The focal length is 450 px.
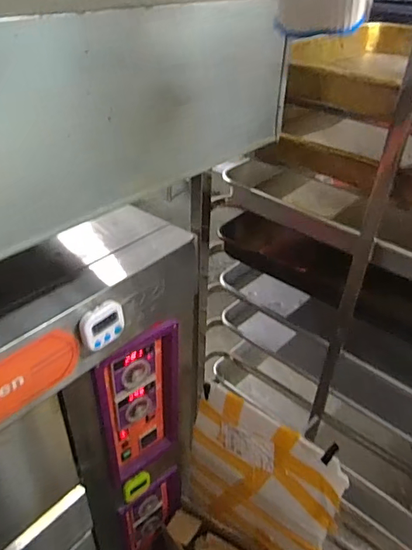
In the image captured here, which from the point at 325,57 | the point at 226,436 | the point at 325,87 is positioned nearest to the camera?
the point at 325,87

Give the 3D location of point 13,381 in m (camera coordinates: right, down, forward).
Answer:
(-0.249, 0.138, 0.571)

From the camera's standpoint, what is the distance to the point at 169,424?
103.7cm

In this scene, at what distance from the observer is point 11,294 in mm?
766

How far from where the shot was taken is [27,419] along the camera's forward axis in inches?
46.86

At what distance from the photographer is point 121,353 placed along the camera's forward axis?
30.62 inches

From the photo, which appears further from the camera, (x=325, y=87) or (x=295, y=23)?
(x=325, y=87)

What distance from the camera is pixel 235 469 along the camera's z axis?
1.031 meters

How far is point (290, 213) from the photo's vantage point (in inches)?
26.53

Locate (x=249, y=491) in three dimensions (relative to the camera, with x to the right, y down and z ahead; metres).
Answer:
(0.101, 0.507, 1.032)

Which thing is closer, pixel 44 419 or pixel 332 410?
pixel 332 410

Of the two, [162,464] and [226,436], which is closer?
[226,436]

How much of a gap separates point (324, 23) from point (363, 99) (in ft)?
0.703

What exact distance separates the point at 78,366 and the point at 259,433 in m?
0.453

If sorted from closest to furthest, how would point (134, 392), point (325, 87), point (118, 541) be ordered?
point (325, 87) → point (134, 392) → point (118, 541)

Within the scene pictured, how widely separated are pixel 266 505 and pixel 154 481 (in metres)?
0.308

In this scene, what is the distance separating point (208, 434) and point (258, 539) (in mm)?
366

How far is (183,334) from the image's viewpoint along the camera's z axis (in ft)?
2.920

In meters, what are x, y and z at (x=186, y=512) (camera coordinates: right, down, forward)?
(-0.055, 0.663, 1.227)

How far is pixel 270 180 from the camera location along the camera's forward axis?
81.7cm

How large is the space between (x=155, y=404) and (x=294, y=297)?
37.5 cm

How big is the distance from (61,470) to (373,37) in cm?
133.6

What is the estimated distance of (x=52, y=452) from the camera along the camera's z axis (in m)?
1.277
